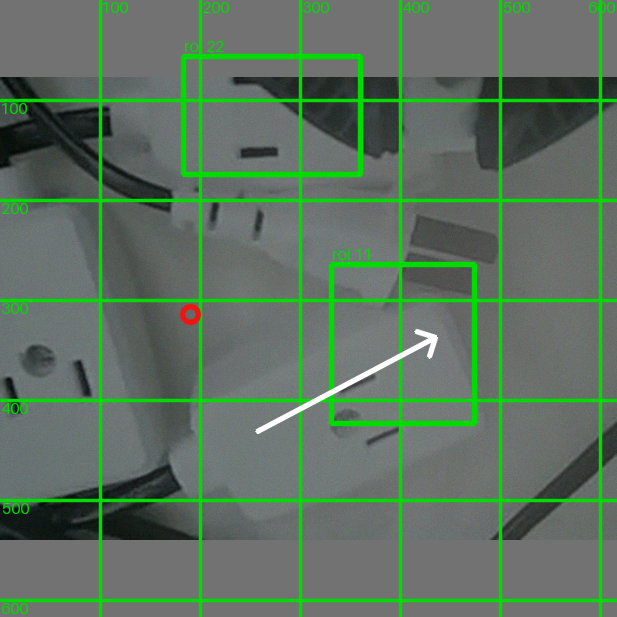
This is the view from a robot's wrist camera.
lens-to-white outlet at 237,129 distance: 158 mm
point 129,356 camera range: 168 mm
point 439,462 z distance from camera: 195 mm
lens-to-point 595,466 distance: 191 mm
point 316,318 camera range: 172 mm
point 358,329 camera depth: 166 mm
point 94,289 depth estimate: 163 mm
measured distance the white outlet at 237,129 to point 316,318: 38 mm
